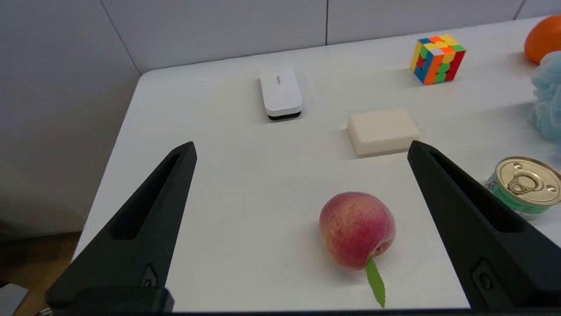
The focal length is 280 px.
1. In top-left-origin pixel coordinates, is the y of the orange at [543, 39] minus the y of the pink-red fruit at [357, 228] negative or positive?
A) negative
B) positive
A
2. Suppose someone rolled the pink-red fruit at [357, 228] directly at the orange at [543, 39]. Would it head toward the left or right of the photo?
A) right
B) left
A
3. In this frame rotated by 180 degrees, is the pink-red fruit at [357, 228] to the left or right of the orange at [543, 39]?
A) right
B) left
A
